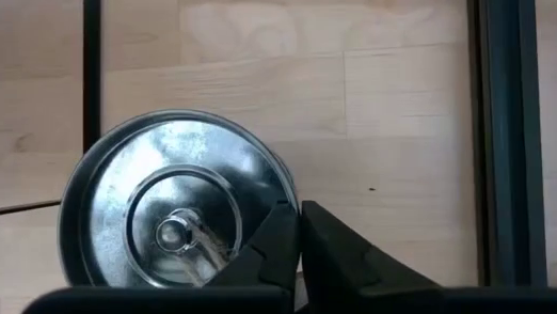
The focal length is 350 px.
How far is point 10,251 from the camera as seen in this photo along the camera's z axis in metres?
0.168

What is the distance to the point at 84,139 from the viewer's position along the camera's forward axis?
0.164 metres

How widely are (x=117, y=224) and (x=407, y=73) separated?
137mm

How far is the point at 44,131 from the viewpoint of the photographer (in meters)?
0.165

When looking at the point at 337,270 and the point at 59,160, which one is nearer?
the point at 337,270

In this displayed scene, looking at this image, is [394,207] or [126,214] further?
[394,207]

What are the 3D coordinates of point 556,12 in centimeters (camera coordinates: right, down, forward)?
(11.9, -6.2, 15.2)

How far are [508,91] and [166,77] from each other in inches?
5.93

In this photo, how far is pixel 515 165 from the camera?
14.9 centimetres

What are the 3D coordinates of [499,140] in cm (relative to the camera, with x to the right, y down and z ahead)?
(9.3, -0.7, 14.9)

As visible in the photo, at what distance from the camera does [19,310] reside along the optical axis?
170 millimetres

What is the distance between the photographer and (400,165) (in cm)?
16.5

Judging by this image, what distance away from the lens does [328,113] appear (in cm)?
16.4

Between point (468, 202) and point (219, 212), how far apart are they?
0.122 metres

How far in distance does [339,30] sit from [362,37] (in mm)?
11

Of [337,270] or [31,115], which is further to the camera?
[31,115]

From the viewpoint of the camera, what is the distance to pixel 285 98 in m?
0.163

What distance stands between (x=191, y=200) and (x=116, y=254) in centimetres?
3.1

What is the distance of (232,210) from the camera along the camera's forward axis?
0.107 m

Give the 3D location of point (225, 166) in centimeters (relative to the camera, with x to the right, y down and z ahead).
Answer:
(-1.7, 0.3, 10.7)

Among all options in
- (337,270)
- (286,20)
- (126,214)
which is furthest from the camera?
(286,20)

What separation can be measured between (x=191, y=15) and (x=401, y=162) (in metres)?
0.121

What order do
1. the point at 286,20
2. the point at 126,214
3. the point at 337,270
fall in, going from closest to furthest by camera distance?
the point at 337,270, the point at 126,214, the point at 286,20
